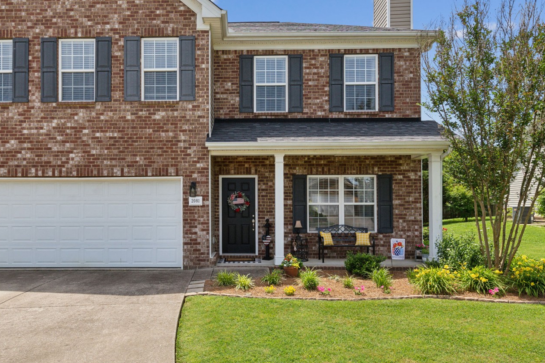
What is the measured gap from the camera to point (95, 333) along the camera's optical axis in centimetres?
540

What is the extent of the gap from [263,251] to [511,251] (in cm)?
549

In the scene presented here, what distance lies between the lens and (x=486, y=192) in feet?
27.9

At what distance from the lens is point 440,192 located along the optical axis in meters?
10.6

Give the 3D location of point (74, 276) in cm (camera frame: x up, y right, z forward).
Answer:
(-210, -436, 898)

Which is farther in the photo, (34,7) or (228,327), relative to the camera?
(34,7)

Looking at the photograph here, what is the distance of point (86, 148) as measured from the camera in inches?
383

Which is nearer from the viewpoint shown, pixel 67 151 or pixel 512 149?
pixel 512 149

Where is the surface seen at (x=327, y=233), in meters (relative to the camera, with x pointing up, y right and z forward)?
(-1.30, 1.33, 10.85)

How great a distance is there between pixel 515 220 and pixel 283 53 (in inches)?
267

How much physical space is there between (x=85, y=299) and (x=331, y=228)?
6.26m

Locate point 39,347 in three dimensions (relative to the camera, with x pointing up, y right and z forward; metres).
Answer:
(-2.01, -2.82, 4.89)

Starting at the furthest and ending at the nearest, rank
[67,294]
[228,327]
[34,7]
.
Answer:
[34,7] > [67,294] > [228,327]

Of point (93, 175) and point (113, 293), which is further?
point (93, 175)

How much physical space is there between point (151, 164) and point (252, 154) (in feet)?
7.91

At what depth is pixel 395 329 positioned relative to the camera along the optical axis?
19.0 feet

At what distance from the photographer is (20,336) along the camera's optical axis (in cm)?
522

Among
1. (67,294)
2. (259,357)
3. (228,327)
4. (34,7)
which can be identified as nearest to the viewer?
(259,357)

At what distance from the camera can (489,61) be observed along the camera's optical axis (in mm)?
8054

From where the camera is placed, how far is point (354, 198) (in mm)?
11565

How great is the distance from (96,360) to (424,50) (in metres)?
8.06

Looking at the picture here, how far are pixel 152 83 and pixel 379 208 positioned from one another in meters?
6.62

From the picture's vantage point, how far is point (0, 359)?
14.9 ft
